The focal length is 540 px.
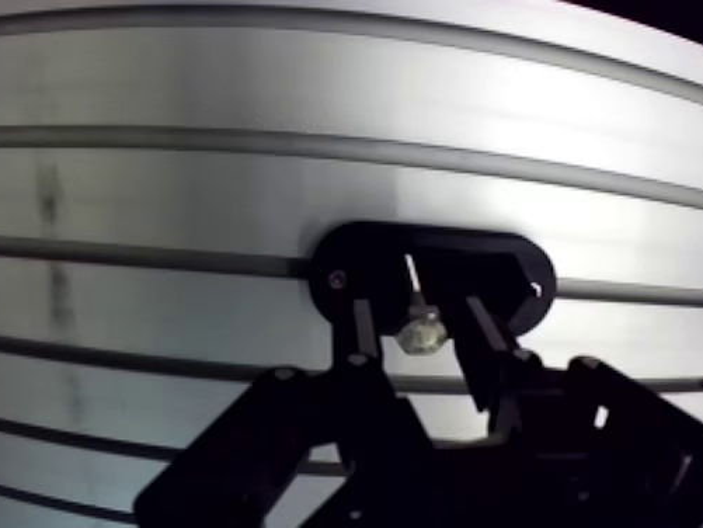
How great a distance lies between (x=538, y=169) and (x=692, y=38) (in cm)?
10.6

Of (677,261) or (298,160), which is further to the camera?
(677,261)

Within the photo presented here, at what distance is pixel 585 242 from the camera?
0.22m

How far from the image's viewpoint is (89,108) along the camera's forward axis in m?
0.19

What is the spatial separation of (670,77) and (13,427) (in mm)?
374

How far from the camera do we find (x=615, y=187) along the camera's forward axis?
224 millimetres

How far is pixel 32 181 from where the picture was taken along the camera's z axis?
0.20 m

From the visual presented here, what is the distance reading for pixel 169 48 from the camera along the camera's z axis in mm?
190

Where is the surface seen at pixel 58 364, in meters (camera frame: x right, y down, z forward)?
(-0.138, 0.048, 0.224)

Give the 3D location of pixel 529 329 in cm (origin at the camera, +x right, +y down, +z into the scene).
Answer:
(7.7, 2.8, 22.2)

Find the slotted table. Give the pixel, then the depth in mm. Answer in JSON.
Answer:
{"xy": [152, 198], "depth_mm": 207}

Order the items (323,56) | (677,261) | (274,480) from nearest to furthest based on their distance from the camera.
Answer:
(274,480)
(323,56)
(677,261)

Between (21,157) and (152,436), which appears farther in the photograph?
(152,436)

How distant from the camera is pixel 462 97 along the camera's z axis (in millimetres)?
203

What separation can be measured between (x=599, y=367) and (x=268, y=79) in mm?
153

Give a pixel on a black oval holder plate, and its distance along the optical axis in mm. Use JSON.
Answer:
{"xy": [508, 268], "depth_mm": 211}

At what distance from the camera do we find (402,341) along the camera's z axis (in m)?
0.17

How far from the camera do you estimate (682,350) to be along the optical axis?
0.24 m
